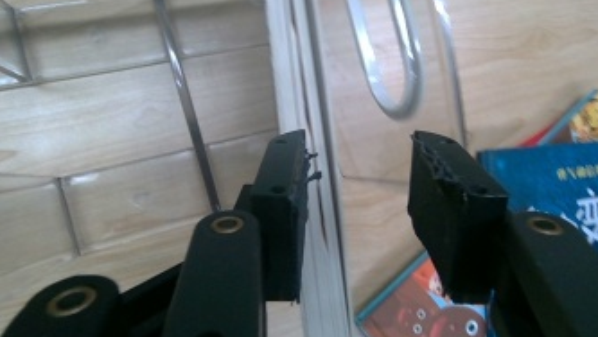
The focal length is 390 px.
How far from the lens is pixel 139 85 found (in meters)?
0.239

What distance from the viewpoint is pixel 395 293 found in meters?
0.254

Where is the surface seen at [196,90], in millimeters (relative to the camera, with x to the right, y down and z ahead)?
(-64, -49, 246)

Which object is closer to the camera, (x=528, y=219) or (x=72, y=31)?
(x=528, y=219)

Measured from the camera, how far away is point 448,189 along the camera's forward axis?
0.273 ft

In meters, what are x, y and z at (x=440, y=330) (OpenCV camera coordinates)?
(0.096, 0.110, 0.261)

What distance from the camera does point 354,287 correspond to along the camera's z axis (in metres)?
0.269

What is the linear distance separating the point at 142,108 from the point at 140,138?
1.9cm

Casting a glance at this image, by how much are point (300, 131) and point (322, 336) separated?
0.066m

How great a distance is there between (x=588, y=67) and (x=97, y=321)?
0.392 meters

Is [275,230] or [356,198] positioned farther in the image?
[356,198]

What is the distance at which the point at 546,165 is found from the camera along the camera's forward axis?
0.884ft

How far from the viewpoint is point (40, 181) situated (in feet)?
0.750

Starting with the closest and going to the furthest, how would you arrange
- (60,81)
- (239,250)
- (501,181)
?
(239,250) < (60,81) < (501,181)

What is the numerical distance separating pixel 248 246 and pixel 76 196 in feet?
0.663

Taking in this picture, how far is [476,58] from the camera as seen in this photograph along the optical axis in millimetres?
290

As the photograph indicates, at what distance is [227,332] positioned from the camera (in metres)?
0.052

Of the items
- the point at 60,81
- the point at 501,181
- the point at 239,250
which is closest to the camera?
the point at 239,250

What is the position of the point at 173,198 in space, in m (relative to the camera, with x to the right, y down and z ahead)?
(-0.076, 0.018, 0.243)

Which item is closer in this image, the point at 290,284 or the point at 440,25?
the point at 290,284

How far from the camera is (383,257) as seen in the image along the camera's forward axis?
0.897 ft

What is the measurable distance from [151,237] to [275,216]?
18.5 cm

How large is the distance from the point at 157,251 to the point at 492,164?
0.226 meters
